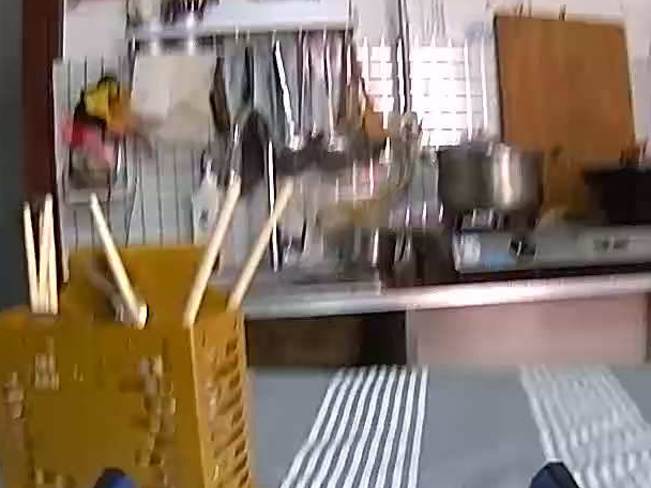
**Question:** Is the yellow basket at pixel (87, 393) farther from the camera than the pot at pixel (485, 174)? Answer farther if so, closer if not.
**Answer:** Closer

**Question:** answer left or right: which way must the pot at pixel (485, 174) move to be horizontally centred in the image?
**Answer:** Left

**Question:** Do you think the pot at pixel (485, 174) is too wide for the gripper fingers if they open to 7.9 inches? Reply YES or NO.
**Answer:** NO

